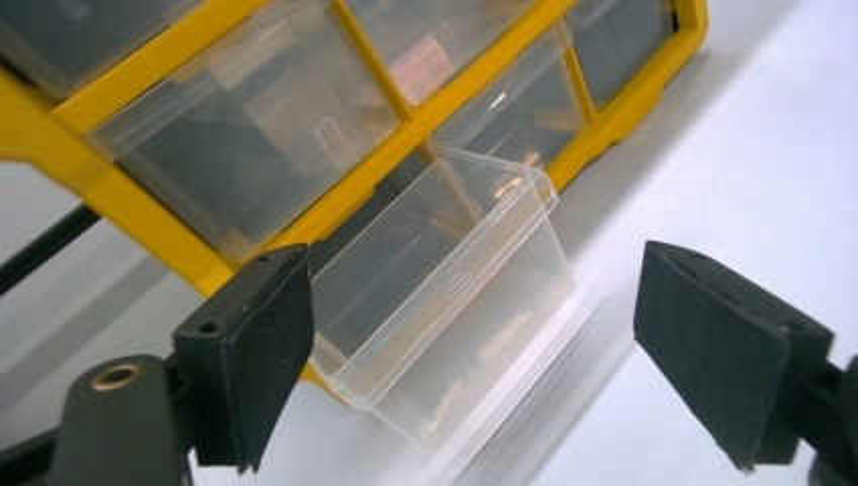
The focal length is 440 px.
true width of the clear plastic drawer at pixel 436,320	0.112 m
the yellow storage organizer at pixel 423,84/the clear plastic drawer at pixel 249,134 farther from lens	The yellow storage organizer
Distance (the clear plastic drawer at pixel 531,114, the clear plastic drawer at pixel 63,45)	0.240 m
